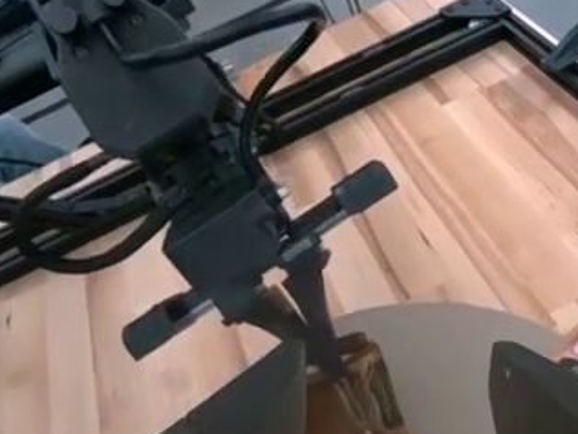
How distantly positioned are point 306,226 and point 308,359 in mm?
84

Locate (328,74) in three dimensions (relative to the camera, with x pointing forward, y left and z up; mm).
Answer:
(698, -47, 164)

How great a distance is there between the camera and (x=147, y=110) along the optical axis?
10.93 inches

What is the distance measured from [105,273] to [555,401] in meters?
0.60

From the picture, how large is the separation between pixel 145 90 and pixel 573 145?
40.9cm

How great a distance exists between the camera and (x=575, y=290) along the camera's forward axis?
432mm

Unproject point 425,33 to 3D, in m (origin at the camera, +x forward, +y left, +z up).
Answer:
(0.688, -0.159, 0.210)

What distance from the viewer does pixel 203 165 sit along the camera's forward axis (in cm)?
31.8

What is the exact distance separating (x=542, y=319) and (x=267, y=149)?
355 mm

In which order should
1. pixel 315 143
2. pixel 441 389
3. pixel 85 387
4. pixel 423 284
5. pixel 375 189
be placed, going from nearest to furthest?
pixel 375 189 → pixel 441 389 → pixel 423 284 → pixel 85 387 → pixel 315 143

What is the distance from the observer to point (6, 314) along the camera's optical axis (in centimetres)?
64.4

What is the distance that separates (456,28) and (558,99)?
0.549 ft

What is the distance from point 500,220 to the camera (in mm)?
499

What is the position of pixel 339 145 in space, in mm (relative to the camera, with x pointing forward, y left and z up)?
(638, -55, 75)

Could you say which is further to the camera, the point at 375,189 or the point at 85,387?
the point at 85,387

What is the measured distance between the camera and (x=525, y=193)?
50.9 cm

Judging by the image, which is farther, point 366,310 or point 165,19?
point 366,310

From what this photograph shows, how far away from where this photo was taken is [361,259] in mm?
525

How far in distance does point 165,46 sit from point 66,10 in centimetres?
4.4

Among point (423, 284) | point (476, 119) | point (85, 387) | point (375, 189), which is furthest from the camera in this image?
point (476, 119)

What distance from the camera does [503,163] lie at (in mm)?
540

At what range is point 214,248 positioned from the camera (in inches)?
12.43

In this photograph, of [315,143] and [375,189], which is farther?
[315,143]
